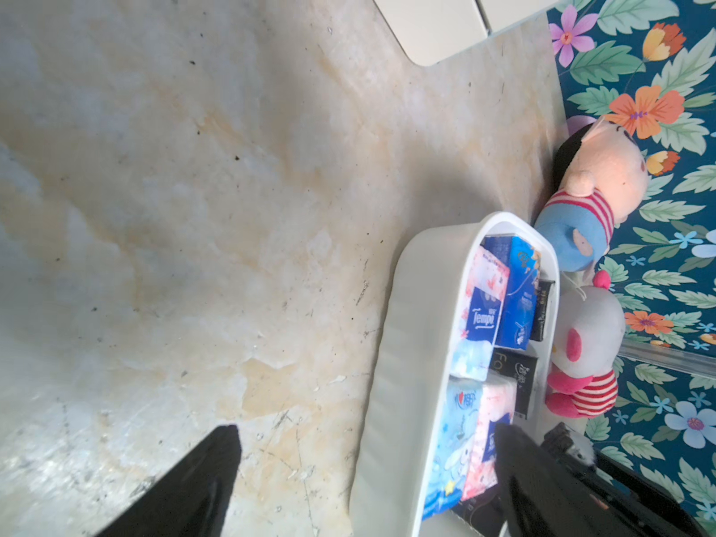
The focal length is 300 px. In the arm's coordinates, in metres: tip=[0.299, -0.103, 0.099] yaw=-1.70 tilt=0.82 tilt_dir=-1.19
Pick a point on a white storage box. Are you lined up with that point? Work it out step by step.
White storage box: at (429, 280)
Where the gripper would land, going straight down: (262, 360)
Error right in the picture ≈ 0.085 m
Error up in the picture ≈ 0.035 m
Picture right, in the arm's axes = (cos(yaw), sin(yaw)) = (cos(-1.70), sin(-1.70)) = (-0.129, -0.992)
Picture up, in the arm's axes = (-sin(yaw), cos(yaw)) = (0.992, -0.129)
Move = error right * picture right + error up * picture up = 0.085 * (-0.129, -0.992) + 0.035 * (0.992, -0.129) = (0.024, -0.089) m
Target = tip + move = (0.299, -0.103) + (0.024, -0.089) = (0.323, -0.192) m
Distance to move = sqrt(0.024^2 + (-0.089)^2) = 0.092 m
Lined up (within 0.02 m)? 0.092 >= 0.02, so no
